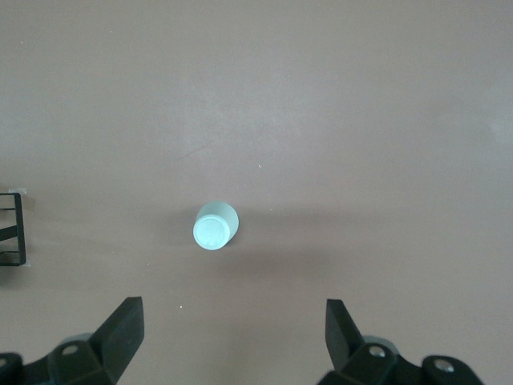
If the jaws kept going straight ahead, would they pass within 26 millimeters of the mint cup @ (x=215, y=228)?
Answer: no
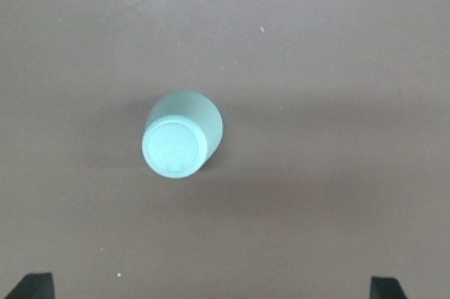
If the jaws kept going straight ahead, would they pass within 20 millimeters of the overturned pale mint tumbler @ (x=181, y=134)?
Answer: no
